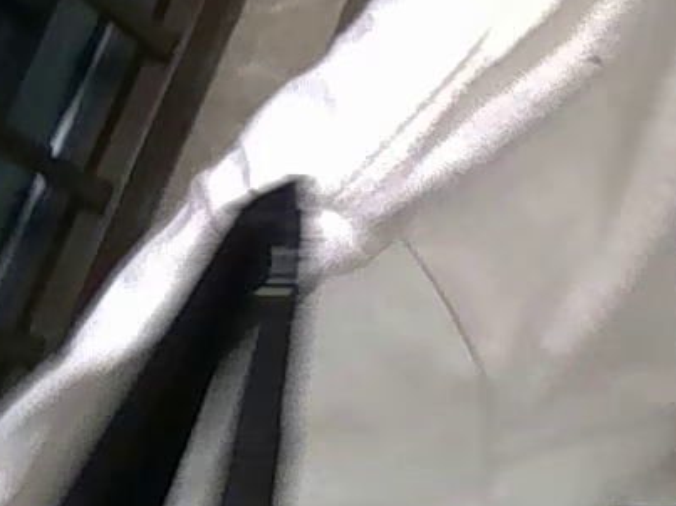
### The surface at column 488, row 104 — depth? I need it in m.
The distance between the lens and the surface at column 488, row 104 is 0.143 meters.

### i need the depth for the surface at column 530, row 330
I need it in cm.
The range from the camera to the surface at column 530, row 330 is 21.2 centimeters.

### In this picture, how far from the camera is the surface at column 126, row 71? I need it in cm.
Looking through the camera, the surface at column 126, row 71 is about 87.0 centimeters away.

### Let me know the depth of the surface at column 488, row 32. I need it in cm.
The estimated depth of the surface at column 488, row 32 from the camera is 13.8 centimeters.

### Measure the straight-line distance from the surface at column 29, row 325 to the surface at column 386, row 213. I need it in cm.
In the real scene, the surface at column 29, row 325 and the surface at column 386, row 213 are separated by 73.0 centimeters, point to point.

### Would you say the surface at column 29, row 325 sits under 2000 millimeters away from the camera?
Yes

